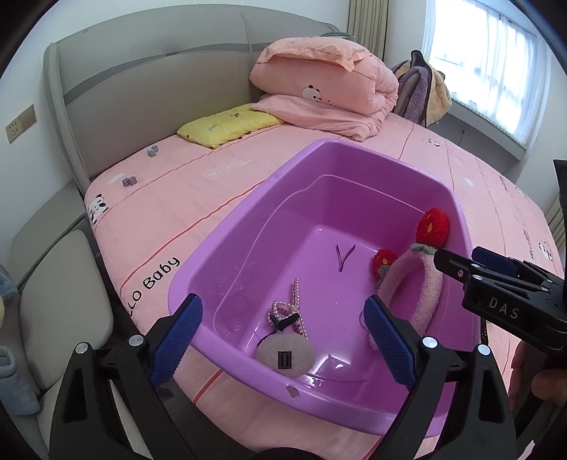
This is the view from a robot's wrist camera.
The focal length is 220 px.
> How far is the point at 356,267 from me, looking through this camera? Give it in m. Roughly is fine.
Around 0.39 meters.
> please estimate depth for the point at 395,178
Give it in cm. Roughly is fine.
Approximately 33 centimeters.
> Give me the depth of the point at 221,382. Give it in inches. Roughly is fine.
10 inches or so.
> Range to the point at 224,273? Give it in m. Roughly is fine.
0.19 meters, roughly.
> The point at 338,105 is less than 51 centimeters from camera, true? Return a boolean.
False
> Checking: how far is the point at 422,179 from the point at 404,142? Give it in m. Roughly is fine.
That's roughly 0.79 meters.
